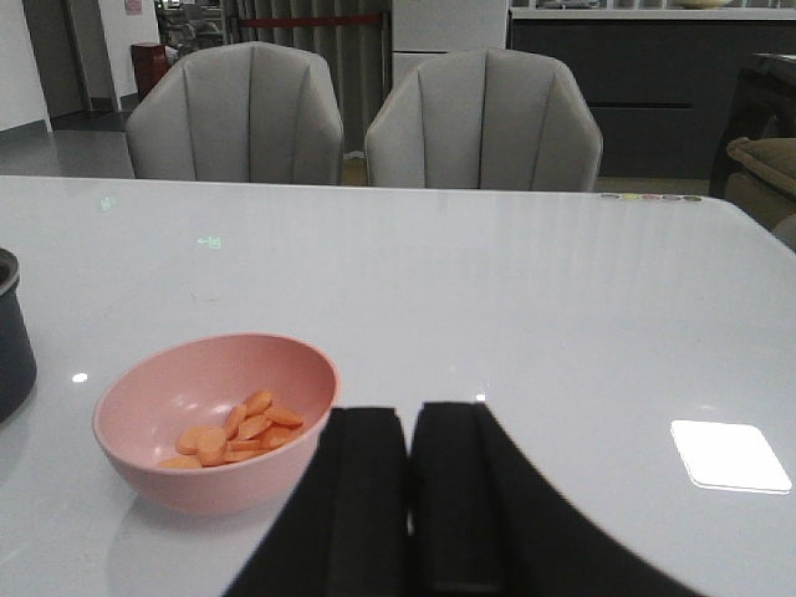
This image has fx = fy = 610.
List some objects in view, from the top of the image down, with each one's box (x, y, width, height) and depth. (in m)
gray upholstered chair: [126, 42, 217, 142]; 1.221 m
gray upholstered chair: [366, 49, 236, 143]; 1.165 m
black pot: [0, 249, 37, 173]; 0.428 m
pink bowl: [93, 333, 247, 181]; 0.357 m
orange carrot slice: [244, 391, 28, 24]; 0.395 m
orange carrot slice: [264, 404, 39, 24]; 0.388 m
orange carrot slice: [224, 404, 24, 35]; 0.390 m
orange carrot slice: [236, 414, 35, 26]; 0.381 m
orange carrot slice: [175, 425, 34, 30]; 0.373 m
orange carrot slice: [261, 425, 35, 25]; 0.375 m
orange carrot slice: [197, 428, 29, 38]; 0.371 m
orange carrot slice: [228, 439, 33, 12]; 0.368 m
orange carrot slice: [224, 449, 42, 14]; 0.363 m
orange carrot slice: [158, 455, 43, 14]; 0.359 m

